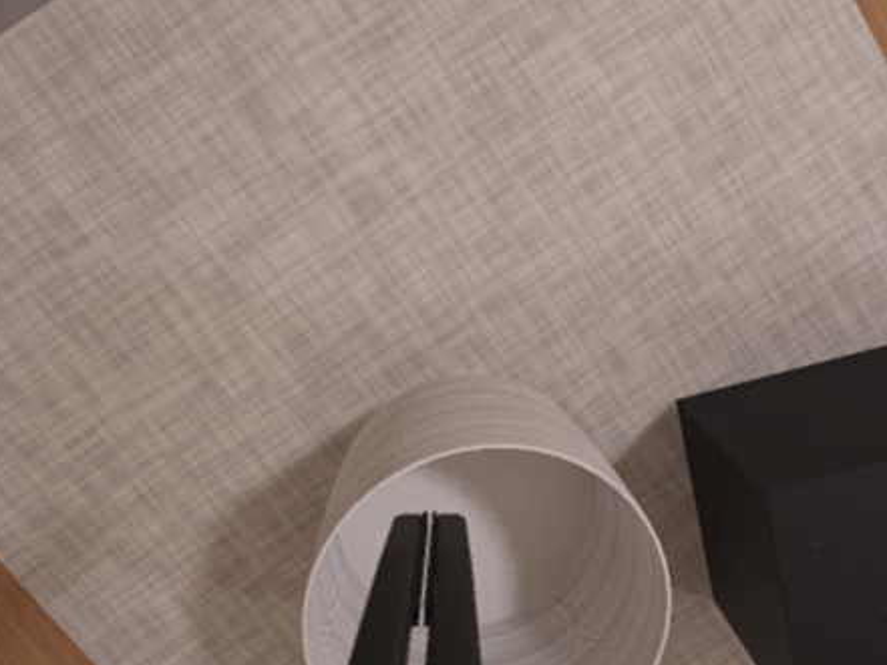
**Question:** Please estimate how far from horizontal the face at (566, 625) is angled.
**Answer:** approx. 86°

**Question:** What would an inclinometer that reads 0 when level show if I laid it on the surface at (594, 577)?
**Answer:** approx. 85°

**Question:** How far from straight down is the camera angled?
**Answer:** approx. 15°

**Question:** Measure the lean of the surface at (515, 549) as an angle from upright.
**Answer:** approx. 90°

